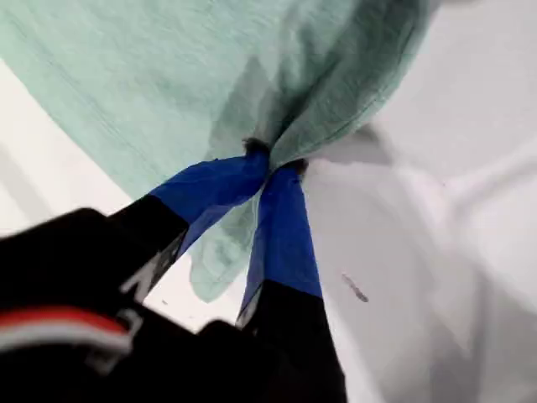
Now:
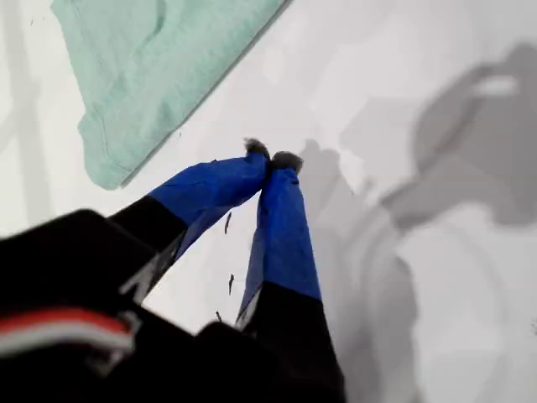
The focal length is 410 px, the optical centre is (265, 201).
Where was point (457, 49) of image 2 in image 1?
out of view
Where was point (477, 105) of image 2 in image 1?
out of view
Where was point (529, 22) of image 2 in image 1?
out of view
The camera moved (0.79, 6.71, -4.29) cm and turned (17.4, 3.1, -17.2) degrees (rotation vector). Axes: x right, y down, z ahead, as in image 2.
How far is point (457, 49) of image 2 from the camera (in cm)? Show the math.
Same point in image 1: out of view, so can't triangulate
Depth: about 14.0 cm
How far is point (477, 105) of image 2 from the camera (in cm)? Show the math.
Same point in image 1: out of view, so can't triangulate
Depth: about 13.7 cm
